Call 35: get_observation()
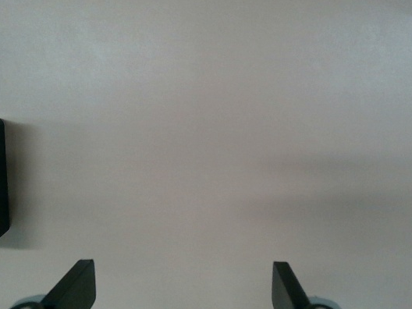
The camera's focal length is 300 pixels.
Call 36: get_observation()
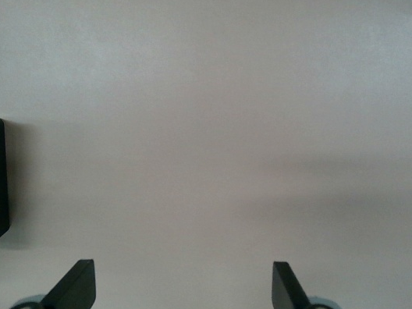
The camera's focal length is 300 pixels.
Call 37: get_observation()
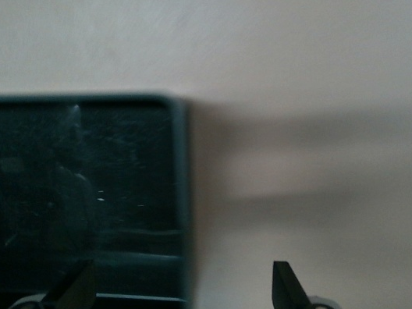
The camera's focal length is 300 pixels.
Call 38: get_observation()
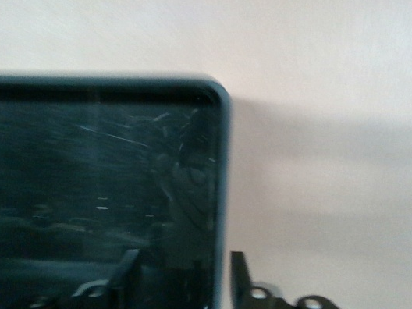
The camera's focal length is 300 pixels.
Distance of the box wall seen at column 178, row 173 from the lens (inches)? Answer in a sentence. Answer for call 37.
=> It's about 11.0 inches away.
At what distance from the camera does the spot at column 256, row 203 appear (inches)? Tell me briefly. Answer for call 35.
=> 22.1 inches or so.
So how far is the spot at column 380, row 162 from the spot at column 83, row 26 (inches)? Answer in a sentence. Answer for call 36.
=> They're about 22.6 inches apart.
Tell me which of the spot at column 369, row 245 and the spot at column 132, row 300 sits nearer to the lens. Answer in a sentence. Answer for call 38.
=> That's the spot at column 132, row 300.
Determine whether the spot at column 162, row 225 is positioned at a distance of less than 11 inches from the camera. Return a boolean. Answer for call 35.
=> false
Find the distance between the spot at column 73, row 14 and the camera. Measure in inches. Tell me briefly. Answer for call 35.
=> 20.1 inches.
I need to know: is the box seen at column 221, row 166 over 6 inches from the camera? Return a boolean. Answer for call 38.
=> true
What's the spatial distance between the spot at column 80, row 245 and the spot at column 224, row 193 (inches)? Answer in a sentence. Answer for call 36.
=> My estimate is 11.9 inches.
